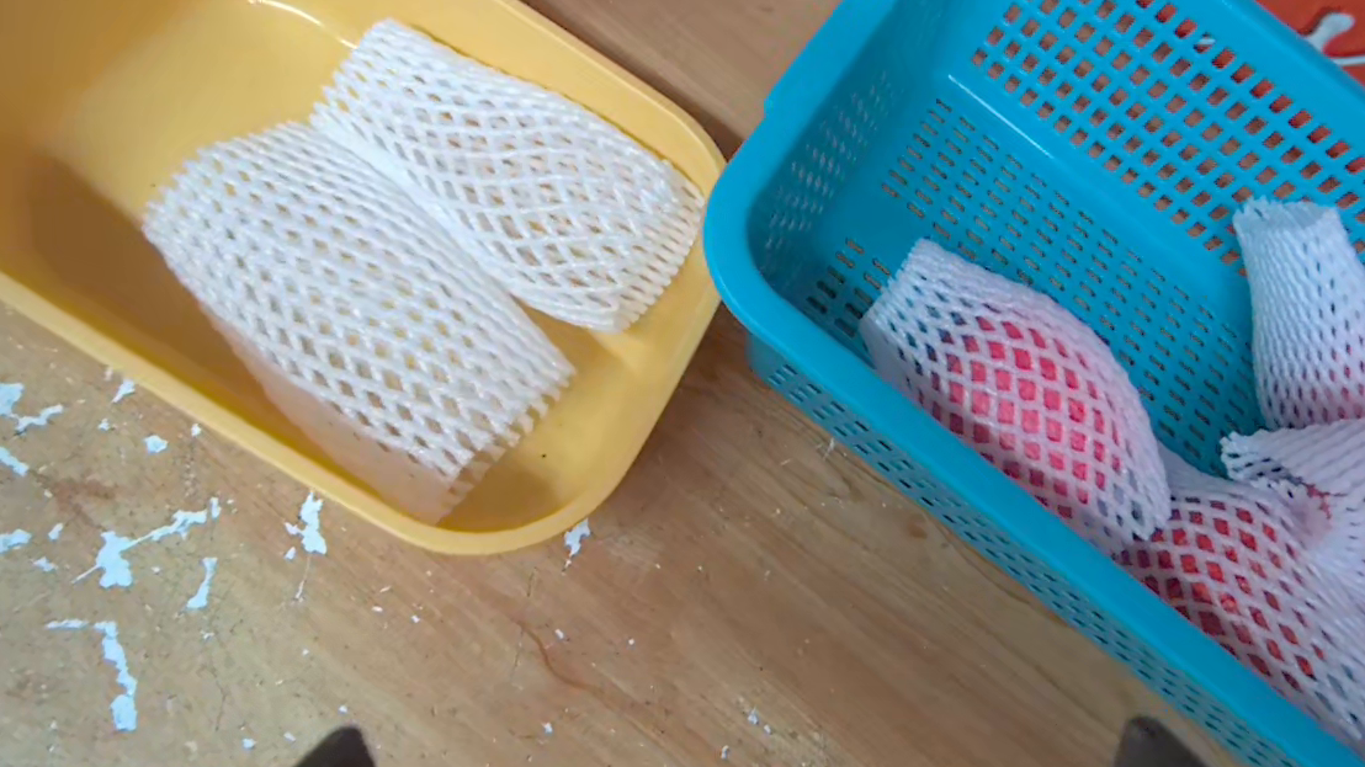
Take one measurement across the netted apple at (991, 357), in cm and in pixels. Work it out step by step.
Real span ≈ 12.3 cm
Edge pixels: (892, 279), (1170, 498)
Apparent span = √((1170 - 892)² + (498 - 279)²) = 354 px
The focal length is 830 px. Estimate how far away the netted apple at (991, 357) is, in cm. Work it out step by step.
Distance = focal length · real span / apparent span = 830 · 12.3 / 354 = 28.8 cm
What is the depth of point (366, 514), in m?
0.22
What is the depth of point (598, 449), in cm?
31.0
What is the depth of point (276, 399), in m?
0.27
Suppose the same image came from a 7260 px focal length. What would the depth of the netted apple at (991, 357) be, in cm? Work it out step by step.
Distance = focal length · real span / apparent span = 7260 · 12.3 / 354 = 252.3 cm
